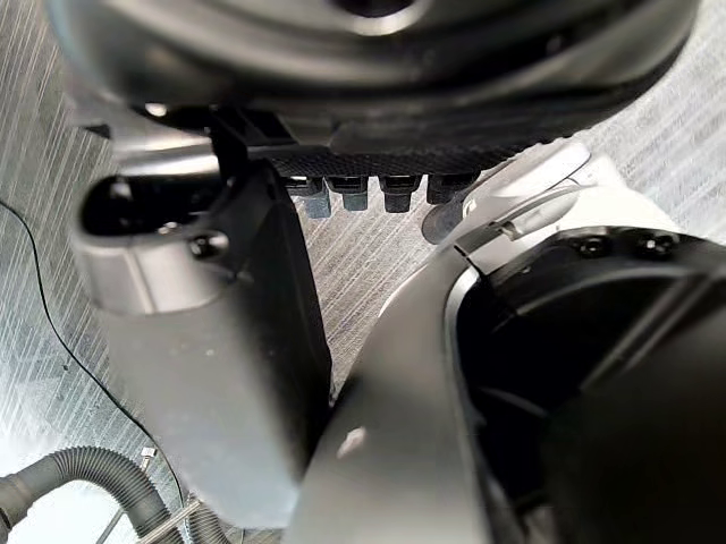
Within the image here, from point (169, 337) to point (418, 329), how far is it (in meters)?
0.047

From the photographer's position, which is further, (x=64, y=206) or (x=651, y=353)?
(x=64, y=206)

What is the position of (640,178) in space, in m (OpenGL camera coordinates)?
(0.433, 0.158, -0.552)

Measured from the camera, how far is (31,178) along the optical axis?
0.839 m

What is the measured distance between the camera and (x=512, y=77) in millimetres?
48

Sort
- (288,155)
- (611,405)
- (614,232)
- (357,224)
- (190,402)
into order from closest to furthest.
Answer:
(190,402)
(288,155)
(611,405)
(614,232)
(357,224)

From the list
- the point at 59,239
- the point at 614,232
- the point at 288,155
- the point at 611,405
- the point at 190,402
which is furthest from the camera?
the point at 59,239

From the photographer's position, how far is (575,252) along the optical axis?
120mm

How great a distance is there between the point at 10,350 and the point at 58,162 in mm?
652

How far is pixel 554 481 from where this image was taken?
8.8 cm

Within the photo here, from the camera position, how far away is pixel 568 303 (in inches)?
4.38

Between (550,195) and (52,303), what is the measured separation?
1234 mm

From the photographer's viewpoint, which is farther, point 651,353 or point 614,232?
point 614,232

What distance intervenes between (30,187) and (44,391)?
2.041 feet

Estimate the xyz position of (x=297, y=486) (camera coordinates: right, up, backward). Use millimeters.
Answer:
(-14, -39, -64)

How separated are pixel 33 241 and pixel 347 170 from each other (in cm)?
119.8

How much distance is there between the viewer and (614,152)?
549mm

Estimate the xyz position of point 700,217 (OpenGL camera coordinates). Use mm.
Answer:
(531, 96, -549)

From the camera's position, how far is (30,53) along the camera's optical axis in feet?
2.458

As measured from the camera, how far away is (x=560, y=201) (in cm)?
17.2

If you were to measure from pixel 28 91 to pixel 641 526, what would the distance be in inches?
47.62

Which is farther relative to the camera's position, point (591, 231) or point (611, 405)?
point (591, 231)

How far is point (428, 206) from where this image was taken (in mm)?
649
